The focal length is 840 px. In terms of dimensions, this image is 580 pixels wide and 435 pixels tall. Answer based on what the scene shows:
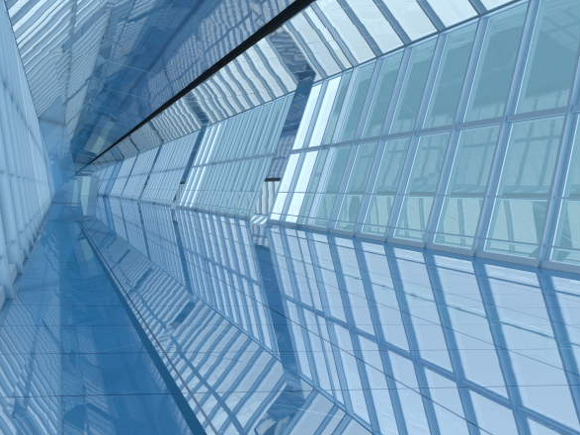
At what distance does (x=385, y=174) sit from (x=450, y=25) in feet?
67.4

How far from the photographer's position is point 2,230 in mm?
6905

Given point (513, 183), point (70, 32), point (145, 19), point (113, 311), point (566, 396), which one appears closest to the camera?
point (566, 396)

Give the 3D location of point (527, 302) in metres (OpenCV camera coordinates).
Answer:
(2.11, 0.70, 8.09)

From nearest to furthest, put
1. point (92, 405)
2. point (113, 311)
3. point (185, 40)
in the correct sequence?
point (92, 405)
point (113, 311)
point (185, 40)

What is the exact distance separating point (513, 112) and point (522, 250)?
78.8 feet

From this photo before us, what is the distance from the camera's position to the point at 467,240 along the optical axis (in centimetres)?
3664

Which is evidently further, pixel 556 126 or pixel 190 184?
pixel 190 184

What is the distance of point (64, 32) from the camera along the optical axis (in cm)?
1911

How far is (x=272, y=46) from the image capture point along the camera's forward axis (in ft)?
55.1

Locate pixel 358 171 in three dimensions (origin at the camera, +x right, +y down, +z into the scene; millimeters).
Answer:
(3088, -2027, 39516)

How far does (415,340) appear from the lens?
5693mm

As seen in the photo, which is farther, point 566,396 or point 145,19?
point 145,19

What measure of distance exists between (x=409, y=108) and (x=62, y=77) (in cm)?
1704

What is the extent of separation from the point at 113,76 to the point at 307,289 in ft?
57.6

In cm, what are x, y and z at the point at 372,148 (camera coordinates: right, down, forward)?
(376, -300, 3918)

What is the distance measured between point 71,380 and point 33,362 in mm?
459

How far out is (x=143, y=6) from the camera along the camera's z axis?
1469 centimetres

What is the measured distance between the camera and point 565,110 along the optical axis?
1286 cm

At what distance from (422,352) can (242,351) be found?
3.37ft

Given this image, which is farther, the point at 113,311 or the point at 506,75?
the point at 506,75

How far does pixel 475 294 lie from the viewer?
860cm

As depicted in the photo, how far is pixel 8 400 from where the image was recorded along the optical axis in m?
3.80
